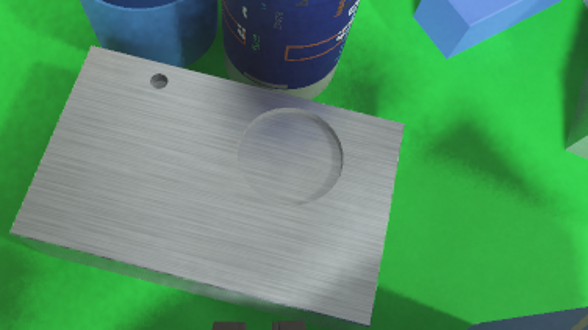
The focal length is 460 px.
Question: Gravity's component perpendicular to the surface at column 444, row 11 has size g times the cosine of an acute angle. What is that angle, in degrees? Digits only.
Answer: 89

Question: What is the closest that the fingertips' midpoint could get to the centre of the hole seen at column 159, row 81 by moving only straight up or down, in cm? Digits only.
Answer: 11.2

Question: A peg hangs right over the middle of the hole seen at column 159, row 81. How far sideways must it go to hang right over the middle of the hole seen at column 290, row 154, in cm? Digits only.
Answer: 6.2

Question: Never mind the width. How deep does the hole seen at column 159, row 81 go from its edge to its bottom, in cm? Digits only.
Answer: 0.5

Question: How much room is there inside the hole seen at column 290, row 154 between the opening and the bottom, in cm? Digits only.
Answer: 0.4

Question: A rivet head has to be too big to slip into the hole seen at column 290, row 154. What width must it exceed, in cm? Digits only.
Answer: 4.2

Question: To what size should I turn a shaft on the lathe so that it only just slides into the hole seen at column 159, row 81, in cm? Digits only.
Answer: 0.7

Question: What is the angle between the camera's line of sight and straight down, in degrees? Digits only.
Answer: 25

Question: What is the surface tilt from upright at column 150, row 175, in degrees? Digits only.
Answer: 90

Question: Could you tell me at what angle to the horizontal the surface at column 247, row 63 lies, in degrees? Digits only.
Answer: 90

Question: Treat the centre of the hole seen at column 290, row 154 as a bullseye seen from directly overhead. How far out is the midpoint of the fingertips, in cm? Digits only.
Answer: 7.6

